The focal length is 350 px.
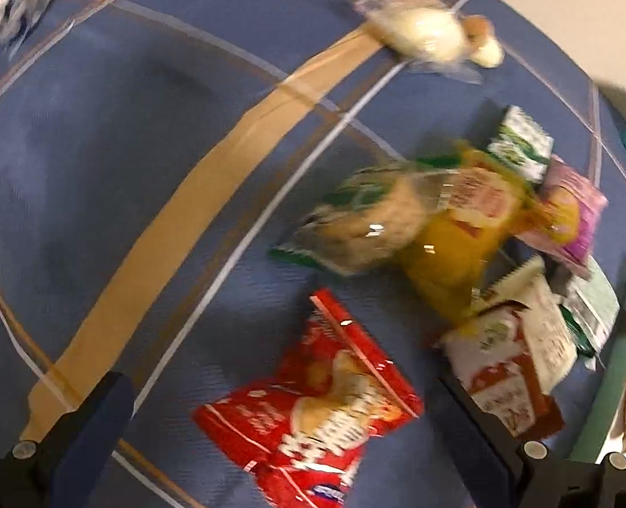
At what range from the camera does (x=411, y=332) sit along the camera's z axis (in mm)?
171

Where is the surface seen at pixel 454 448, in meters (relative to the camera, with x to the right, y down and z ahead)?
(0.043, 0.056, 0.086)

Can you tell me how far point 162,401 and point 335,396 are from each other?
0.08 meters

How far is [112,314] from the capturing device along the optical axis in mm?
143

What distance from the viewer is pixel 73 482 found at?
53mm

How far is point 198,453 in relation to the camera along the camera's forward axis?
134 mm

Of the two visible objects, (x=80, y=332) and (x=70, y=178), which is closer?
(x=80, y=332)

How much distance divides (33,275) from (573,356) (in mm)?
317

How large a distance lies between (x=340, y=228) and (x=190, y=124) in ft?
0.36

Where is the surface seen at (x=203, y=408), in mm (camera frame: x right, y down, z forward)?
(-38, 55, 112)

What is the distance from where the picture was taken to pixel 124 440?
12.7 centimetres

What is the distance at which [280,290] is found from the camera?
0.537ft

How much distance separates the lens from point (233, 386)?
147 millimetres

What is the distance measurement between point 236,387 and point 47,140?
183 mm

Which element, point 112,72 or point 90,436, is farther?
point 112,72

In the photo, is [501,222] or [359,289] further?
[359,289]

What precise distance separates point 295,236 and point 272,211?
2.0 centimetres

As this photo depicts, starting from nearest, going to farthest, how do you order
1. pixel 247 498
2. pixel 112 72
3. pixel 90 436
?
pixel 90 436
pixel 247 498
pixel 112 72

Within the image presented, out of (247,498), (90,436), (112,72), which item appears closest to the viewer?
(90,436)

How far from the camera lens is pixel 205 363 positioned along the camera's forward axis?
0.482 feet

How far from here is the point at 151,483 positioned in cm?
12.4

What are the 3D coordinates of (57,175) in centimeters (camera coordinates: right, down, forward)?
(-14.2, -4.8, 15.6)

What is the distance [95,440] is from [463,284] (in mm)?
151
